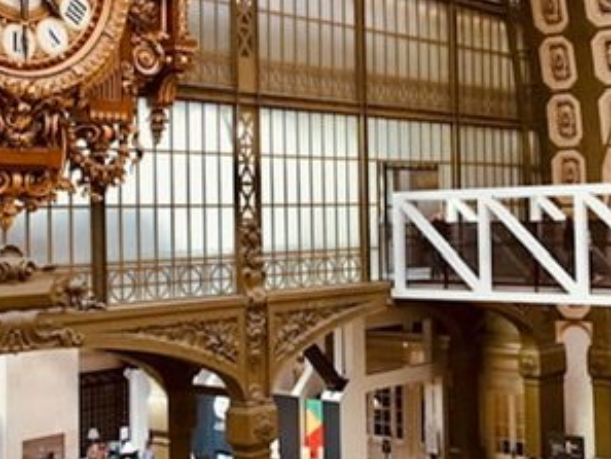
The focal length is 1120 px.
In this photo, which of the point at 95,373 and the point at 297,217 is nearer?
the point at 297,217

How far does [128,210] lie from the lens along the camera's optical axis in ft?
48.1

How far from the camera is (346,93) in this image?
18.0 meters

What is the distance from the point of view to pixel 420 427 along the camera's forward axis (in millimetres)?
25790

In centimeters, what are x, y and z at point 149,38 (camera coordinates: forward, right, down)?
(1410, -199, -243)

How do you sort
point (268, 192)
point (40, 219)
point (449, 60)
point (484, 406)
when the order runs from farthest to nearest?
point (484, 406), point (449, 60), point (268, 192), point (40, 219)

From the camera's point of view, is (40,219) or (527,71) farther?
(527,71)

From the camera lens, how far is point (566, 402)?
74.7 ft

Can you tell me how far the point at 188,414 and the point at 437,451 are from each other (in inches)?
371

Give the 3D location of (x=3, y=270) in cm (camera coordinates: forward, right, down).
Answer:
(1280, -346, 47)

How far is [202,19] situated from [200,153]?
187cm

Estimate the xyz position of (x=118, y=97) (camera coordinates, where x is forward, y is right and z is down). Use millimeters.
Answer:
(13772, -2319, -1632)

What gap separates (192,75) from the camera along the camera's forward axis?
1532 cm

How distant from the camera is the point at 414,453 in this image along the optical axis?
26.0 metres

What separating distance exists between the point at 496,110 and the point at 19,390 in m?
10.7

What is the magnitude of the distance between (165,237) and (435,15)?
7.55 m

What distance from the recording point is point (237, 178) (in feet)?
52.8

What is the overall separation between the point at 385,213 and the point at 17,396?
813cm

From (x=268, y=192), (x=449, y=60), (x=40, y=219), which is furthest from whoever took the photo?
(x=449, y=60)

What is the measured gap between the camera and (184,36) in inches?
567

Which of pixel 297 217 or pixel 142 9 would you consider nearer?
pixel 142 9

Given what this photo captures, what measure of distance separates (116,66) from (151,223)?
91.6 inches

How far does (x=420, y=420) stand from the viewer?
25.7 metres
